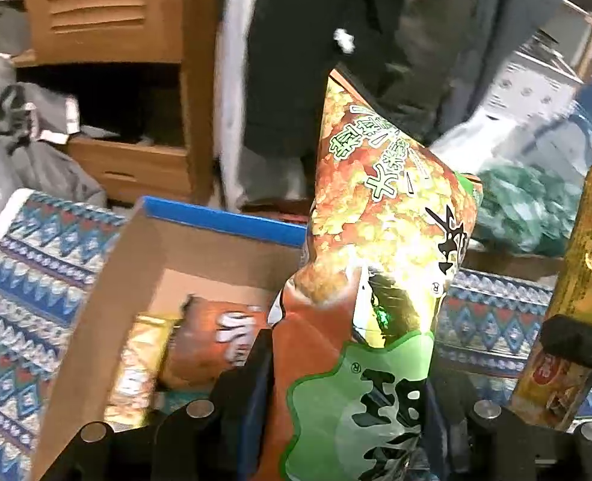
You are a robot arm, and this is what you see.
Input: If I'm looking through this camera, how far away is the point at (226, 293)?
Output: about 38.1 centimetres
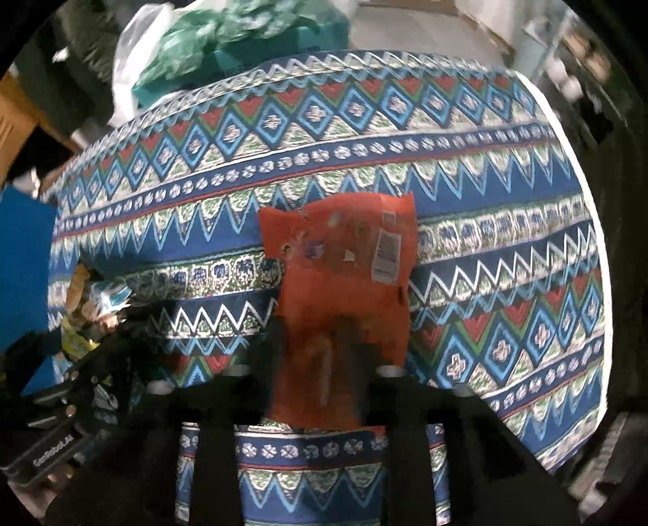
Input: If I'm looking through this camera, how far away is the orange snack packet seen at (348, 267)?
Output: about 12.8 centimetres
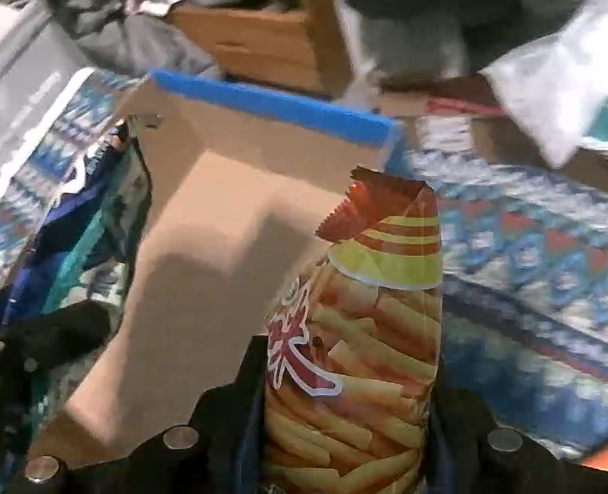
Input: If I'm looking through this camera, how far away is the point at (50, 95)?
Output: about 54.5 centimetres
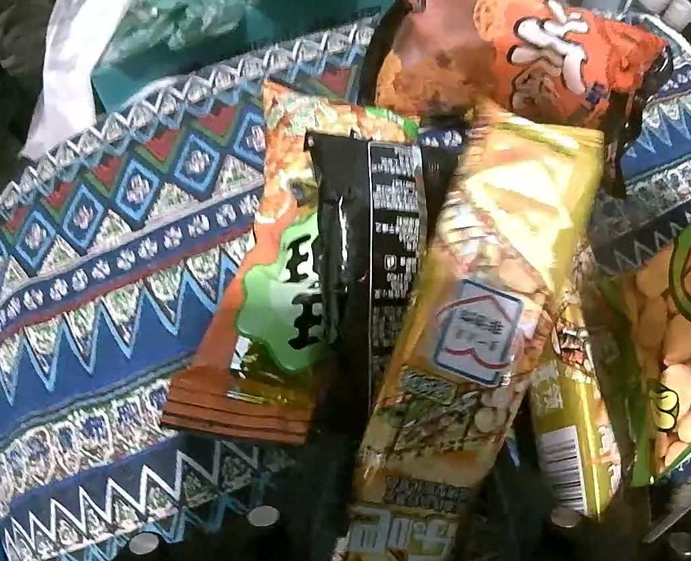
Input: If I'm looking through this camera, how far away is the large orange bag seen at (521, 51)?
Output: about 14.9 centimetres
